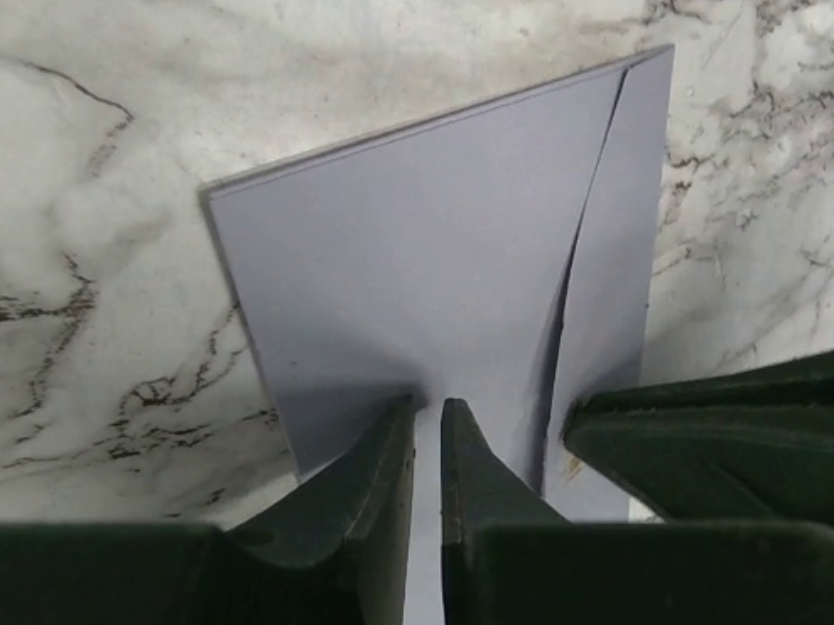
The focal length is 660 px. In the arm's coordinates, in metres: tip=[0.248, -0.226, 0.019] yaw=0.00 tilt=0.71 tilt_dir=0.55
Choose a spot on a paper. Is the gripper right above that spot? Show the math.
Paper: pixel (406, 260)
Where the gripper would land: (413, 399)
Gap right in the picture ≈ 0.000 m
Gap up in the picture ≈ 0.036 m
Picture right, in the arm's axes = (cos(yaw), sin(yaw)) = (cos(0.00), sin(0.00)) = (1.000, 0.000)
Picture up, in the arm's axes = (-sin(yaw), cos(yaw)) = (0.000, 1.000)
Move = gap right * picture right + gap up * picture up = 0.000 * (1.000, 0.000) + 0.036 * (0.000, 1.000) = (0.000, 0.036) m
New position = tip + move = (0.248, -0.226) + (0.000, 0.036) = (0.248, -0.190) m
Distance to move = sqrt(0.000^2 + 0.036^2) = 0.036 m
Lined up (within 0.02 m)? 0.036 >= 0.02, so no
